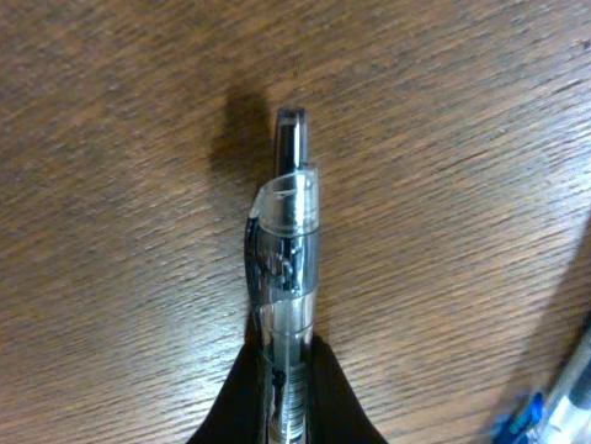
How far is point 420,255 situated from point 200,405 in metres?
0.07

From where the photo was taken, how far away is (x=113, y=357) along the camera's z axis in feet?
0.33

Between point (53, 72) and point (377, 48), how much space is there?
2.23 inches

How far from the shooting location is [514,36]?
0.07 m

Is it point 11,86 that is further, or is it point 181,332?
point 181,332

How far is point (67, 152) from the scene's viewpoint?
0.250ft

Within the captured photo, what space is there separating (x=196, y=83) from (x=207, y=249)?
0.110 feet

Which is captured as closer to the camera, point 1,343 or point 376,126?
point 376,126

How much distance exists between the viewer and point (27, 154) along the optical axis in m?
0.08

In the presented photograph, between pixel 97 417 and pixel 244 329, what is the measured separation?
0.05m

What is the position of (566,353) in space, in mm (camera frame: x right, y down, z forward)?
(64, 31, 94)

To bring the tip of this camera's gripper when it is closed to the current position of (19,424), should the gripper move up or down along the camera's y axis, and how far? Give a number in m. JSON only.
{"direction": "down", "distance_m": 0.023}

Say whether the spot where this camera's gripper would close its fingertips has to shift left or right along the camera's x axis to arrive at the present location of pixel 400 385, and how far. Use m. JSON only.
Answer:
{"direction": "right", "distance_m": 0.028}

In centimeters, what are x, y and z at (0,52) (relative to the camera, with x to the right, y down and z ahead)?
(-5.1, -3.0, 6.9)

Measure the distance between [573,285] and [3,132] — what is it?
0.394 ft

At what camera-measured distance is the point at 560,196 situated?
77 mm

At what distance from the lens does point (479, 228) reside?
81 mm

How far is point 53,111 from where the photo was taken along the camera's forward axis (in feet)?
0.24

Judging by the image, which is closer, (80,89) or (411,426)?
(80,89)

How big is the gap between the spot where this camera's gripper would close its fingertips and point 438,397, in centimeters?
4.0

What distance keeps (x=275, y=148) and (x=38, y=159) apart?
0.05 metres

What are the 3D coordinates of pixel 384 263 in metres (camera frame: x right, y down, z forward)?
(0.019, 0.009, 0.085)

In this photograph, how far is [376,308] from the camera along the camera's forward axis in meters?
0.09

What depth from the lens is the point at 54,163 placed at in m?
0.08

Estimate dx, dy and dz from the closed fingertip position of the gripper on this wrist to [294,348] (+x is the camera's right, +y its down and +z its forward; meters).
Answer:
(0.001, -0.007, -0.010)
